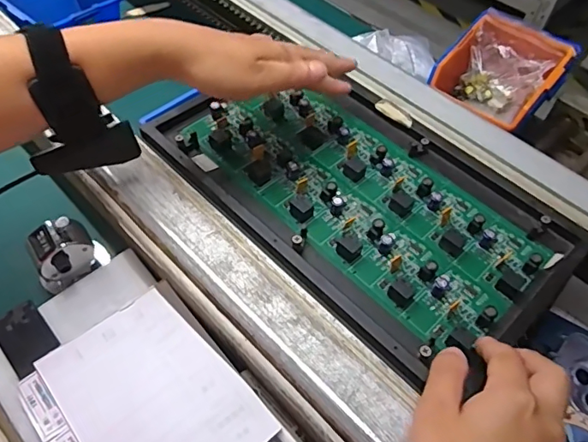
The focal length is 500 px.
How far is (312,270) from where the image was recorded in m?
0.35

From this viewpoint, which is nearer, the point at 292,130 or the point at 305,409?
the point at 305,409

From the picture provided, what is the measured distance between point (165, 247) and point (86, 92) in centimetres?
11.7

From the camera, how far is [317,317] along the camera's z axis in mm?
328

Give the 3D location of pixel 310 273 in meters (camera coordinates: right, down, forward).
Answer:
(0.012, 0.037, 0.353)

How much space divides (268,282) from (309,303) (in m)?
0.03

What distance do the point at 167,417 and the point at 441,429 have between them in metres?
0.18

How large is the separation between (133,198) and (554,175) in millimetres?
346

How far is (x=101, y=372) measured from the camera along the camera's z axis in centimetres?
34.6

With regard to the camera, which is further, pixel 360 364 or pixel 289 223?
pixel 289 223

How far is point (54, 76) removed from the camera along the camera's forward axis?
0.31 meters

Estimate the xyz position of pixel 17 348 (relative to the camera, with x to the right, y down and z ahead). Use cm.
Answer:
(-19.9, 9.2, 35.9)

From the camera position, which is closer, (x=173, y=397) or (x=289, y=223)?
(x=173, y=397)

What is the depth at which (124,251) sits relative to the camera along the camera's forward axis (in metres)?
0.41

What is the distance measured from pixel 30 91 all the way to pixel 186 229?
0.13m

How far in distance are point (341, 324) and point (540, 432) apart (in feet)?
0.43

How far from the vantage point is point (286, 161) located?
0.41 m

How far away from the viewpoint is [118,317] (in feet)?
1.21

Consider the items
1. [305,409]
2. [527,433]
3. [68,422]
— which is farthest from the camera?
[68,422]

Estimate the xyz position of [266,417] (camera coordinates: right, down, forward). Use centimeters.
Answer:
(-1.8, 12.8, 32.3)

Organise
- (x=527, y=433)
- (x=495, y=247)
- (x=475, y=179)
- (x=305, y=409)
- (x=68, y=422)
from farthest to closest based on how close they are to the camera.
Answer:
(x=475, y=179) > (x=495, y=247) > (x=68, y=422) > (x=305, y=409) > (x=527, y=433)

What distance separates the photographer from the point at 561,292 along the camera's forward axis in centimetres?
47.5

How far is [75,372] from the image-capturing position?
34.5cm
